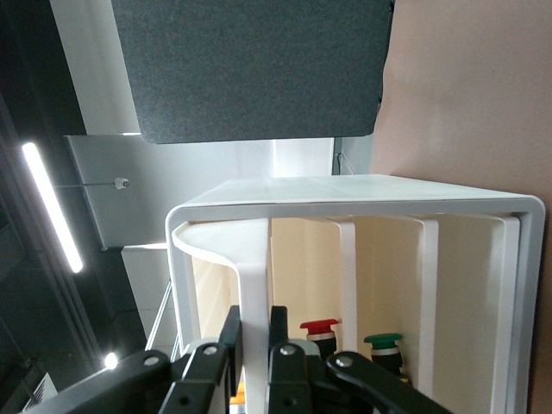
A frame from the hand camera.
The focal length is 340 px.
From the lens, the point at <171, 242> is about 25.1 centimeters away.
From the camera's viewpoint, the farther of the point at <222, 198> and the point at <119, 386> is the point at <222, 198>.
Ranking the point at <455, 384> and the point at <440, 178> by depth, the farther comes out as the point at <440, 178>.
The camera is separated from the point at <428, 385> by 28.6 centimeters.
In this image, the depth of the point at <417, 314> is roughly 29.3 centimeters.
The point at <171, 242> and the point at <440, 178> are 34.1 centimeters apart.
